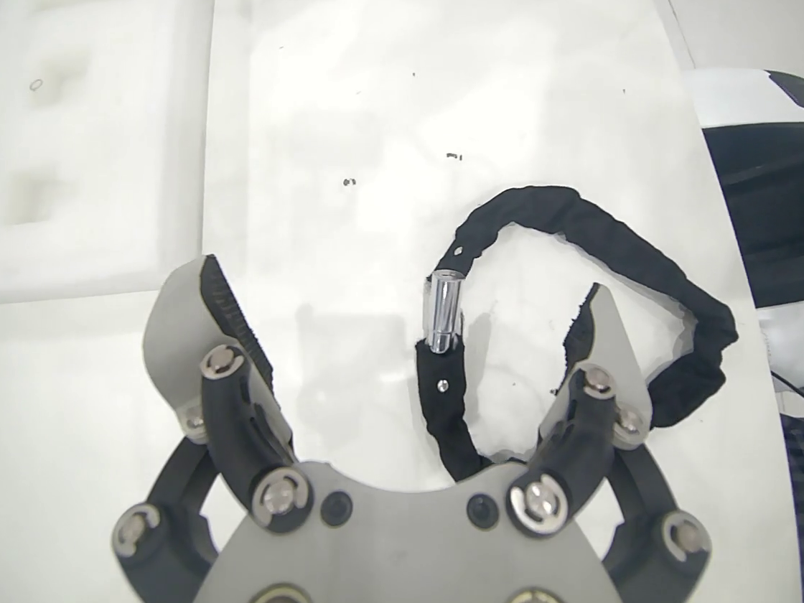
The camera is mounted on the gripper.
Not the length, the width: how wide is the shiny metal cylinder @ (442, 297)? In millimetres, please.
~21 millimetres
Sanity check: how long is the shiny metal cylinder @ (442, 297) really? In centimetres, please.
~5.0 centimetres
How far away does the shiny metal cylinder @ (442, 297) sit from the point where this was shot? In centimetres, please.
~20.2 centimetres
